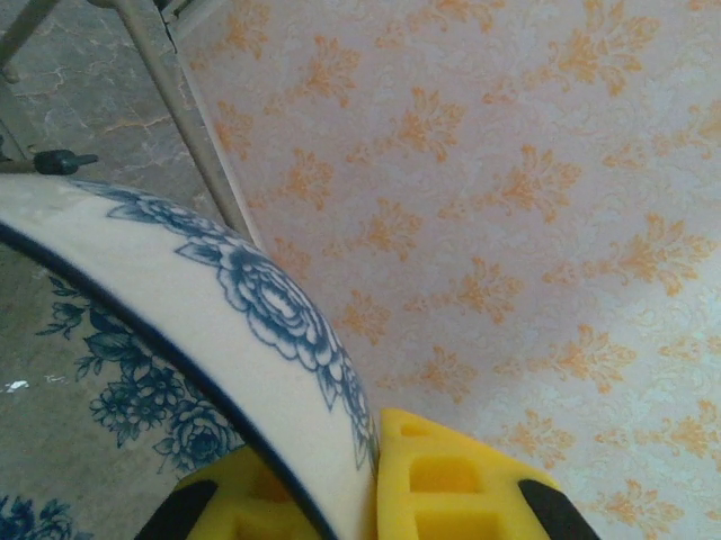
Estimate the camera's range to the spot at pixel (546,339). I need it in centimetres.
It's roughly 35.2 cm from the lens.
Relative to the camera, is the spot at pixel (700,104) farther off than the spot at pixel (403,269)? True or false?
false
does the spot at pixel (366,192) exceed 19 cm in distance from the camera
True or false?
true
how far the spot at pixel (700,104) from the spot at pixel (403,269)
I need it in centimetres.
Somewhere around 23.4 cm.
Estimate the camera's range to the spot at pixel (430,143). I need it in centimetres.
That's 34.5 cm.
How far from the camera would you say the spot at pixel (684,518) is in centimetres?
Approximately 34.7 cm.
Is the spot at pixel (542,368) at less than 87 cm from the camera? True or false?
true
